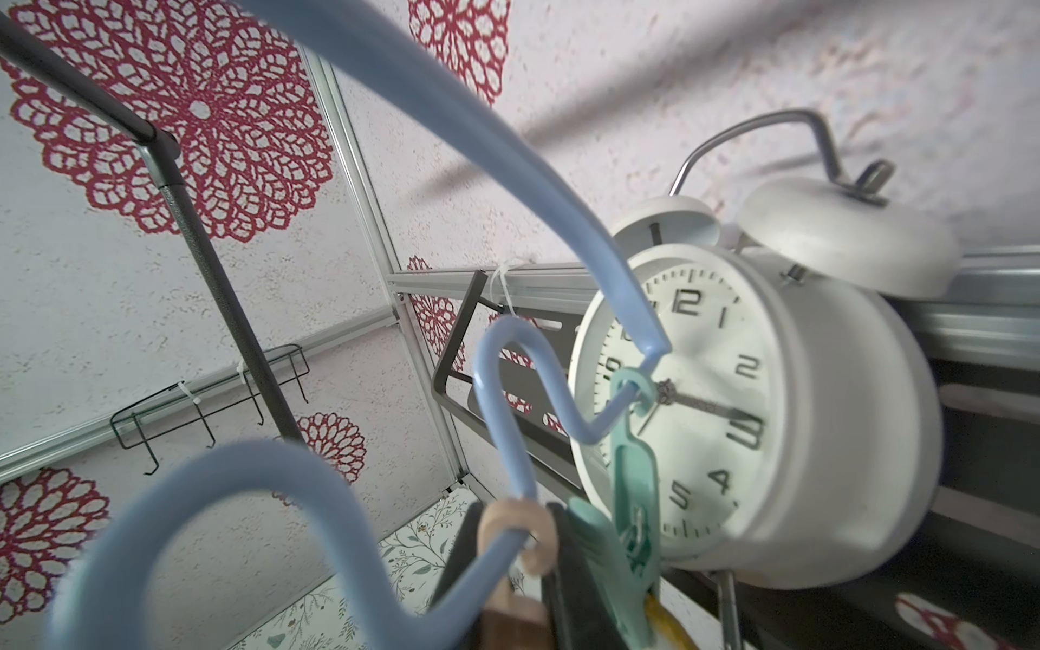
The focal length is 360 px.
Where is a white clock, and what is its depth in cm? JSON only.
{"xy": [792, 427], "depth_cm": 8.7}
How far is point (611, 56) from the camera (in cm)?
21.1
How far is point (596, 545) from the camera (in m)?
0.10
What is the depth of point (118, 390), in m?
0.54
